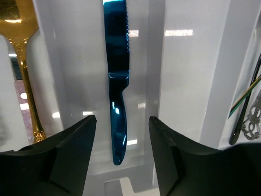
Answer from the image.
1. Distance from the end of the fingers to the blue knife @ (118, 102), please.
The fingertips are 0.017 m from the blue knife @ (118, 102).
2. lateral delta fingertips to the gold spoon @ (23, 69)
0.075 m to the left, approximately.
3. In this picture, the white tray @ (152, 61) is left of the gripper or right?
My answer: right.
